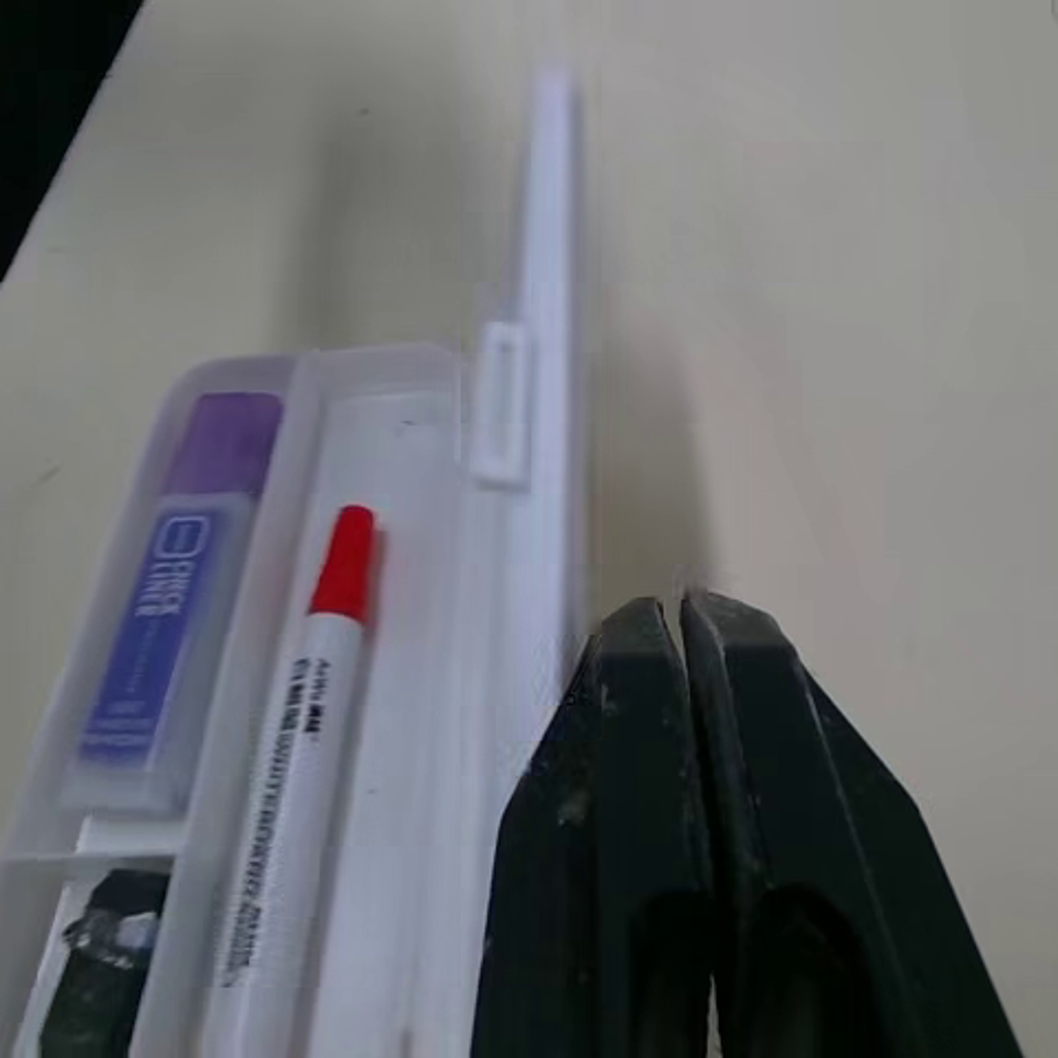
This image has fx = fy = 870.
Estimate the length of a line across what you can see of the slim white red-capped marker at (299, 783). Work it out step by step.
Real size ≈ 1.7 cm
Edge pixels: (256, 776), (334, 789)
Size in pixels = √((334 − 256)² + (789 − 776)²) = 79 px
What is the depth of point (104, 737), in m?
0.188
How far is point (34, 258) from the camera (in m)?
0.280
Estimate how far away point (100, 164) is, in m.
0.306
